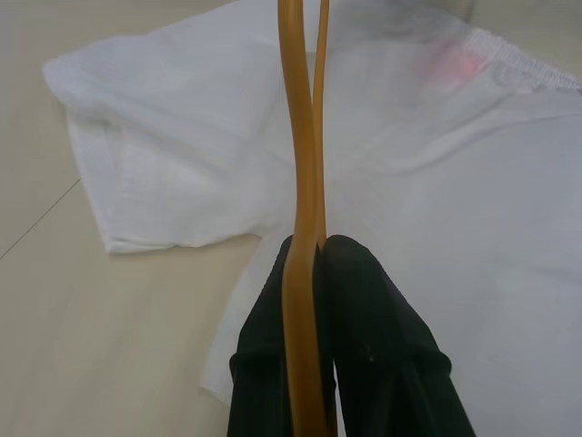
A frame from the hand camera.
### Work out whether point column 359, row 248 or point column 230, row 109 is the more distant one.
Point column 230, row 109.

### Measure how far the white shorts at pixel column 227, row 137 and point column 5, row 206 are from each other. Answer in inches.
Approximately 7.0 inches.

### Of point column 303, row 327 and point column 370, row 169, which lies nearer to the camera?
Point column 303, row 327.

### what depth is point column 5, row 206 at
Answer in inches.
Approximately 10.6 inches.

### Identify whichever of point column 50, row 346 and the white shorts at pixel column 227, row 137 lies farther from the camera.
The white shorts at pixel column 227, row 137.

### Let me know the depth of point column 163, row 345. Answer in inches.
Approximately 8.5 inches.

